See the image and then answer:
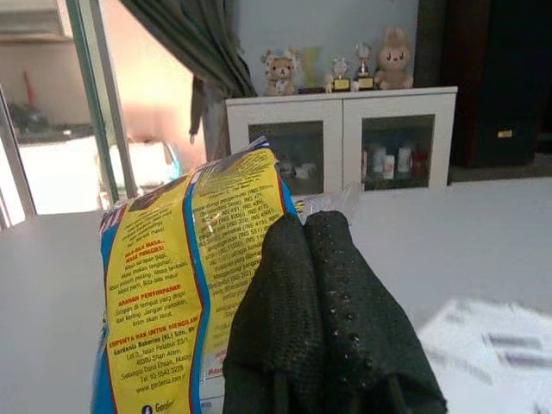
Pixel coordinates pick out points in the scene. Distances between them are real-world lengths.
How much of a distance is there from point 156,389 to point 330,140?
3.315 ft

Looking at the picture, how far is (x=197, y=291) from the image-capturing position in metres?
0.12

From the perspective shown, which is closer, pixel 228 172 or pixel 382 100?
pixel 228 172

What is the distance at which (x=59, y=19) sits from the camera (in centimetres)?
127.2

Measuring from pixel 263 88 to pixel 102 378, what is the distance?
4.148 feet

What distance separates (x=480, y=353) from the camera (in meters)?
0.22

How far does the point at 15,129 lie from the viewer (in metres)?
1.36

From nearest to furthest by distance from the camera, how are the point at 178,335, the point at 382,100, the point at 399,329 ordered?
1. the point at 399,329
2. the point at 178,335
3. the point at 382,100

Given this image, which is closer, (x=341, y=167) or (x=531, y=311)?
(x=531, y=311)

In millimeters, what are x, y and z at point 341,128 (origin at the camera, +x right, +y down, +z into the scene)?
(191, -233, 1050)

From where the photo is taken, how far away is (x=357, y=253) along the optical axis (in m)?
0.08

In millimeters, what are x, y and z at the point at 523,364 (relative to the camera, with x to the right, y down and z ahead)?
(146, 94, 207)

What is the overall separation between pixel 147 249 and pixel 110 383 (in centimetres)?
4.4

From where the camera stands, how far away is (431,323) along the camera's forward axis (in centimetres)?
25.7

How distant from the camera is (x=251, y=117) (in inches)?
40.84

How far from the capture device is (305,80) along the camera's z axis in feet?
4.12

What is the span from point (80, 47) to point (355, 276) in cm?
152.5

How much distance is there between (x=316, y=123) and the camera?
1.05m

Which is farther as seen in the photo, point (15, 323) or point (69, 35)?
point (69, 35)

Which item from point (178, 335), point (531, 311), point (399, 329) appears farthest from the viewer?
point (531, 311)

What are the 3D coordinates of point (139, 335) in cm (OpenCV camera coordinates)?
(-4.5, 4.2, 11.4)

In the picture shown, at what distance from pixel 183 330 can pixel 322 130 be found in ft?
3.26

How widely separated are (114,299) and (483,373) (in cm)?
20.3
